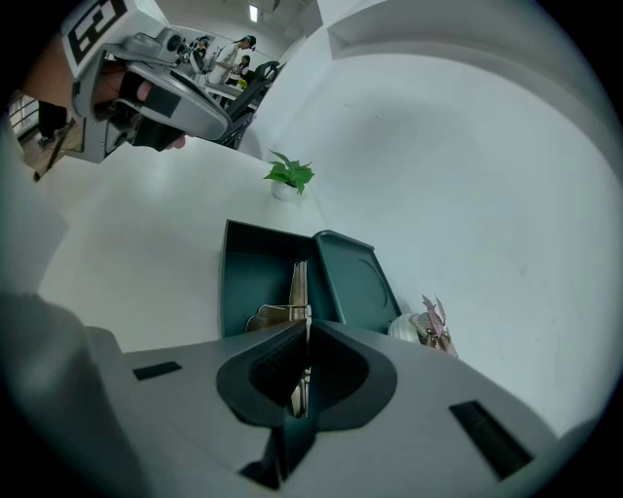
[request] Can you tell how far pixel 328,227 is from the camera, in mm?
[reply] 377 mm
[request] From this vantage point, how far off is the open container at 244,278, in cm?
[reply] 16.8 cm
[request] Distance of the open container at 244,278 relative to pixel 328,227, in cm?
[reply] 26.1 cm
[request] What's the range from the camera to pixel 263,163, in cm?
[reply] 37.2 cm
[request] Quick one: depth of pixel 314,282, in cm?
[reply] 18.4 cm
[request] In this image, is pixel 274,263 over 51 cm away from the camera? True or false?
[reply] false
